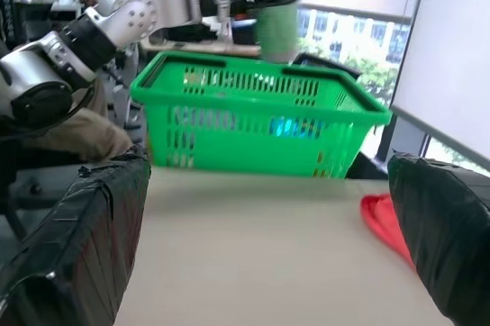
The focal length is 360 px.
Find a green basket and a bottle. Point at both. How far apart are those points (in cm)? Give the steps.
Green basket: pixel (256, 122), depth: about 54.6 cm
Bottle: pixel (277, 30), depth: about 40.4 cm
Difference across the image: about 10.2 cm
Depth difference = 54.6 - 40.4 = 14.2 cm
Straight-line distance = sqrt(difference across the image^2 + depth difference^2) = sqrt(10.2^2 + 14.2^2) = 17.5 cm
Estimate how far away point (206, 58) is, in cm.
78.6
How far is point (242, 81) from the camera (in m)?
0.800
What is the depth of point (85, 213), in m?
0.064
